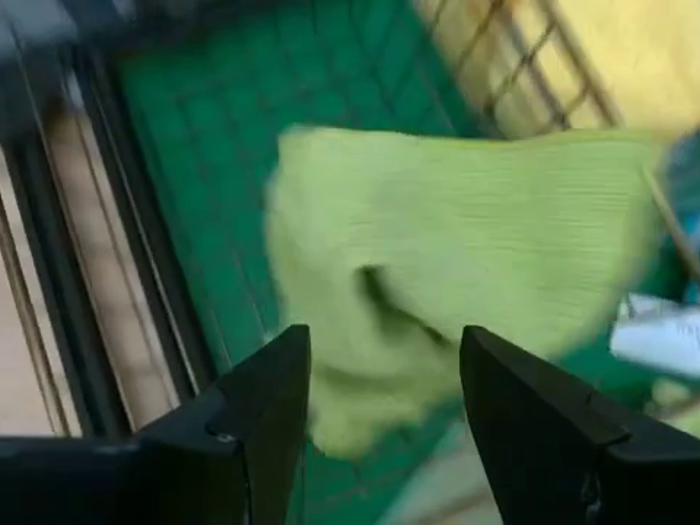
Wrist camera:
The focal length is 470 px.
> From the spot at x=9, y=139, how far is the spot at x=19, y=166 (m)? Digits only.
0.018
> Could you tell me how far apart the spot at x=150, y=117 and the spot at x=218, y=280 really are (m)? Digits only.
0.117
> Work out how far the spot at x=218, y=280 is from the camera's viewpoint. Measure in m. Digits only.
0.285
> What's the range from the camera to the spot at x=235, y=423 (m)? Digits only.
0.062
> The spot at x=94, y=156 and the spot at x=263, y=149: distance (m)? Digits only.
0.106
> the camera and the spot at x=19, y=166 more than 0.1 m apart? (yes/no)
yes
